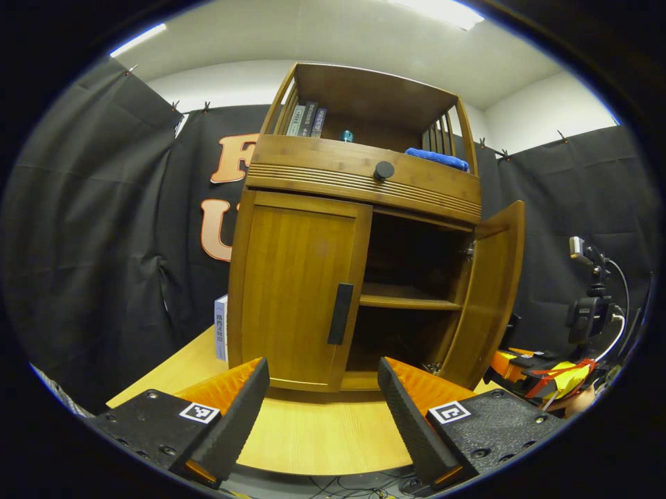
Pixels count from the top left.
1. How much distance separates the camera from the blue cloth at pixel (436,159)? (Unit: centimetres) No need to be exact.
about 49 cm
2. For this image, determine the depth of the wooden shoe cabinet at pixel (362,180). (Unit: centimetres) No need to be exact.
about 45 cm
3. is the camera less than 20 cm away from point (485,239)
no
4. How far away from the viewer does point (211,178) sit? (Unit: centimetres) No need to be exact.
about 95 cm
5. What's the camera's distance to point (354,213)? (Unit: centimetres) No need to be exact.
about 45 cm
